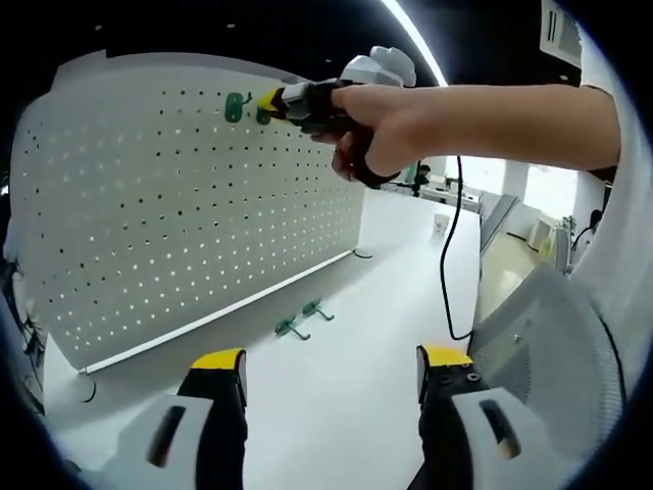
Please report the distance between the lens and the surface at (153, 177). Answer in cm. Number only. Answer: 17.7
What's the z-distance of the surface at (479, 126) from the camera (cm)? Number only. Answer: 9.9
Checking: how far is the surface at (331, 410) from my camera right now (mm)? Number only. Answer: 192
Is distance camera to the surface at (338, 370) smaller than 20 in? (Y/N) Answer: Y
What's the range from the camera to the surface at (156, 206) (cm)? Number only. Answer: 19.3
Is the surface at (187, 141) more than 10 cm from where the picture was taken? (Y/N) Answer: Y
